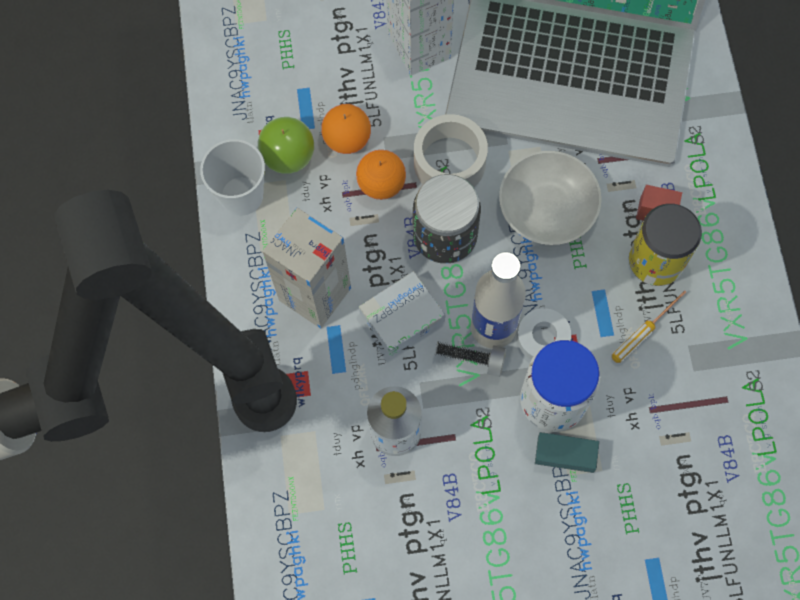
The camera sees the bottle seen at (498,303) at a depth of 1.4 m.
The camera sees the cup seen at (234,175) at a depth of 1.7 m.
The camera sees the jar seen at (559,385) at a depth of 1.4 m.
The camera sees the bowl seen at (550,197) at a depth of 1.7 m.
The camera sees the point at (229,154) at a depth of 1.6 m.
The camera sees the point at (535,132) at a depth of 1.7 m.
